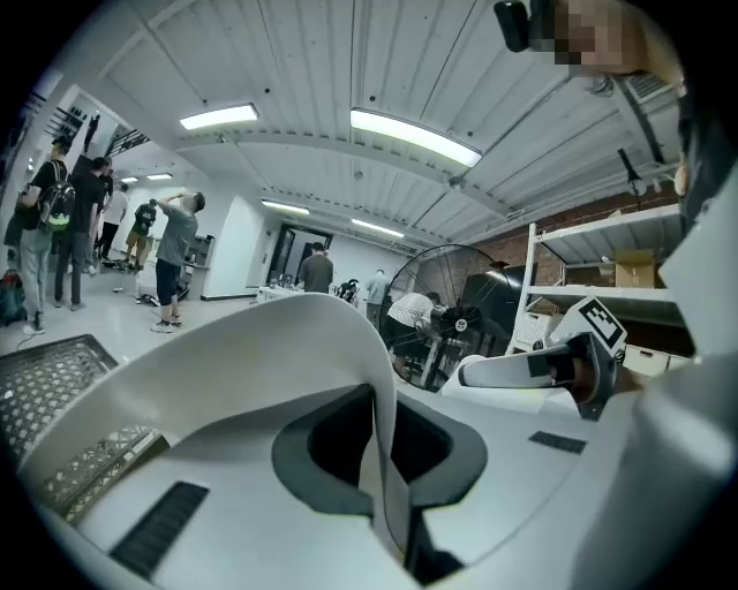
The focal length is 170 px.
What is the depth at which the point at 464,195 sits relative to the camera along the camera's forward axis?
205.2 centimetres

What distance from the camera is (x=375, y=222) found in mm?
3969

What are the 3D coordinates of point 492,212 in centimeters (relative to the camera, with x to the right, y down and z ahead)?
(181.3, -127.3, 216.7)

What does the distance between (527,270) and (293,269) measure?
5.677 metres

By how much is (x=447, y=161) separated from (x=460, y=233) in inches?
80.17

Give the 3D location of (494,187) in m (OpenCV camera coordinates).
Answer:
(1.680, -1.519, 1.882)

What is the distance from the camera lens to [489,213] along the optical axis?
2.508m

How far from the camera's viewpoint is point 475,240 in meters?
2.819

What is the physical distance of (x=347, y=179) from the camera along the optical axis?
9.038ft

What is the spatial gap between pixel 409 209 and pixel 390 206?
424 mm

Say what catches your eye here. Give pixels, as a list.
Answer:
- cloth [288,337]

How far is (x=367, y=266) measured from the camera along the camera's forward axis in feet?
17.124

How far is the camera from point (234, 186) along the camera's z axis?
2.833 metres

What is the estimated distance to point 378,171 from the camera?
7.813ft

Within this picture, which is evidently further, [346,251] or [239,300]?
[346,251]

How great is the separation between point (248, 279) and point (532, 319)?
585.9 cm

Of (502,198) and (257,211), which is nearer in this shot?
(502,198)

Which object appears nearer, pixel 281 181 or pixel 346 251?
pixel 281 181
